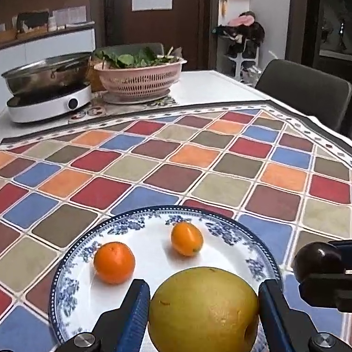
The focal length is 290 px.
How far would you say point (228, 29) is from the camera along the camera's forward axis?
2.004m

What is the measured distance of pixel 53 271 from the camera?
0.276 meters

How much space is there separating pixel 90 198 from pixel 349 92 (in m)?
0.679

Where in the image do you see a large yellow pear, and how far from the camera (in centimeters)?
(204, 333), 9.0 centimeters

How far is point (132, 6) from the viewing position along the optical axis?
2014mm

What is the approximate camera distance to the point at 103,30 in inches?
78.51

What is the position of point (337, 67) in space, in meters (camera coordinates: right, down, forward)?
(1.231, -0.902, 1.891)

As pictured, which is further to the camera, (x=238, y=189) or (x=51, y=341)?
(x=238, y=189)

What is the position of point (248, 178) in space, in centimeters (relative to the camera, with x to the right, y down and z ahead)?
(10.9, 0.2, 42.1)

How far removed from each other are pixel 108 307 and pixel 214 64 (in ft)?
7.650

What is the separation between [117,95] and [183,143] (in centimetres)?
31.7

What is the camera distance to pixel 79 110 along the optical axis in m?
0.750

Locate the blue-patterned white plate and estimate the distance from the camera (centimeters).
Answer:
[156, 260], 28.3 centimeters

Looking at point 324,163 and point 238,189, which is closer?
point 238,189

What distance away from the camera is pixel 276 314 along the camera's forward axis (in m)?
0.087

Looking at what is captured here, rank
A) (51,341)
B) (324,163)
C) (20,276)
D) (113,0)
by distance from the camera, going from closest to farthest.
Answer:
(51,341) → (20,276) → (324,163) → (113,0)

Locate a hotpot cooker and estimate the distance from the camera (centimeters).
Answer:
(49, 93), 67.5 centimeters

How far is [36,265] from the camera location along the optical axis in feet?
0.929

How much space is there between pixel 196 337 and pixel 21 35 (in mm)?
2092

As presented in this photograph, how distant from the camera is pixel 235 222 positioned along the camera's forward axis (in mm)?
312
